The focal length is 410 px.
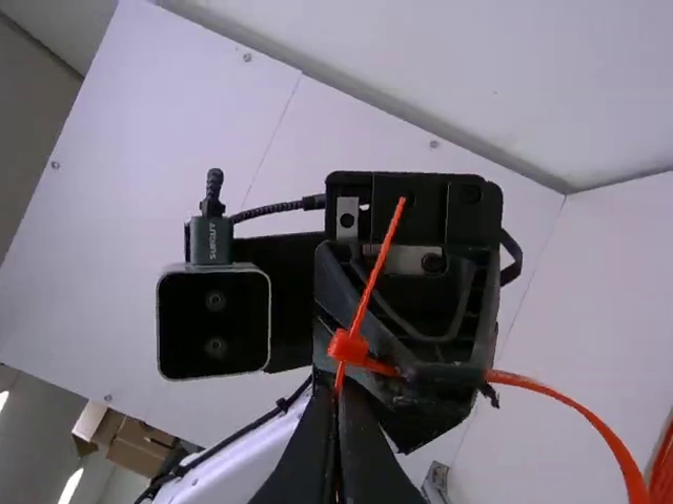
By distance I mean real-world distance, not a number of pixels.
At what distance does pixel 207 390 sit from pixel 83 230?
40.1 centimetres

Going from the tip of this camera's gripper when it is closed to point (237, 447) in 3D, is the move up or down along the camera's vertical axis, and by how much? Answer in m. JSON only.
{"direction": "down", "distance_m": 0.101}

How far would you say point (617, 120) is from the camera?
0.593 metres

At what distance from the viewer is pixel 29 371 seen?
803 millimetres

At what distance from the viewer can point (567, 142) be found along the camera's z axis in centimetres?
70.9

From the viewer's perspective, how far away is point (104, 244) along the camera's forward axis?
81.1 centimetres

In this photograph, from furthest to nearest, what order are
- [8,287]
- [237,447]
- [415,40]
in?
[8,287], [415,40], [237,447]

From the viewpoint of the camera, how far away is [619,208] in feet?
2.259

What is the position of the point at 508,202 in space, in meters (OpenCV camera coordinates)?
(0.355, -0.114, 0.857)

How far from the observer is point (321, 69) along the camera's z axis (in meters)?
0.850

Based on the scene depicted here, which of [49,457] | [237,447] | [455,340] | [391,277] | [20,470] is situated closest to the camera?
[455,340]

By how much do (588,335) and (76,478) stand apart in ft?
13.518

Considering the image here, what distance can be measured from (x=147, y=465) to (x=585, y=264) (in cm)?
284.8

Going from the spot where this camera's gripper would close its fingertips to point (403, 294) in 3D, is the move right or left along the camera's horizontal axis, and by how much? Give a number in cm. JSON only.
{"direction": "right", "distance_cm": 2.1}

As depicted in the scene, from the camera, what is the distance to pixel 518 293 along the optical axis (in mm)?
853

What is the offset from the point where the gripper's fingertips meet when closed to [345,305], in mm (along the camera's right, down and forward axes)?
(2, -21, 27)

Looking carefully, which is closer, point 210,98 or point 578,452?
point 578,452

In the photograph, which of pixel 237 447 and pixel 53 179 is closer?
pixel 237 447

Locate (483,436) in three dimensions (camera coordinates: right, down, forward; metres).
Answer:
(0.276, 0.342, 0.779)

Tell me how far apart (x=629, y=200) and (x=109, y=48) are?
0.997m

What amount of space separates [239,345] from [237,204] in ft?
2.311

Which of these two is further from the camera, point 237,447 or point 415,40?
point 415,40

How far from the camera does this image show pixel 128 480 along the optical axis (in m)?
3.639

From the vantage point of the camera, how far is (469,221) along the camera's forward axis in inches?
5.83

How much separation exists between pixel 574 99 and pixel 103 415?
9.958 feet

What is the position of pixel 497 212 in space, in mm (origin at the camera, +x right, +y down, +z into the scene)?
(57, -16, 147)

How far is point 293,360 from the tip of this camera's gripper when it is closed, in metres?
0.094
